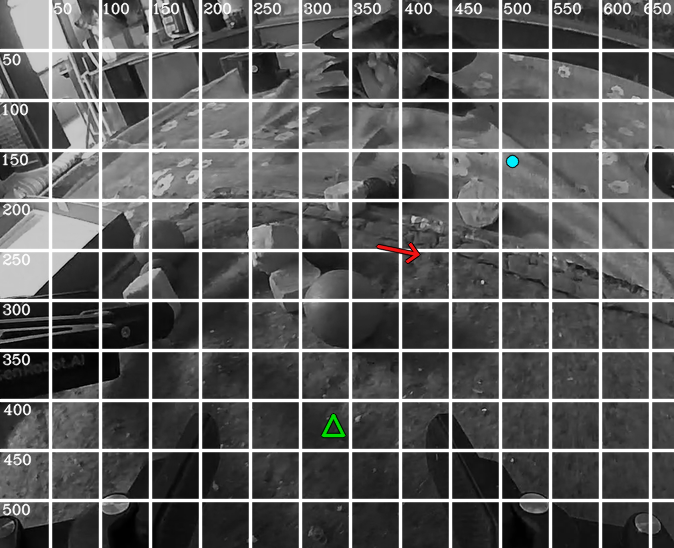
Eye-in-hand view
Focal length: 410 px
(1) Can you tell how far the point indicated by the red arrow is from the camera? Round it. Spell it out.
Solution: Nine inches.
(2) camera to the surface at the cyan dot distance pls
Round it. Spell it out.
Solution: Ten inches.
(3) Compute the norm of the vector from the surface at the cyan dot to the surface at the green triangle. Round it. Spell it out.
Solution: Eight inches.
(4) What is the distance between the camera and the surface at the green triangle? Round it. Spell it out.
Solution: Six inches.
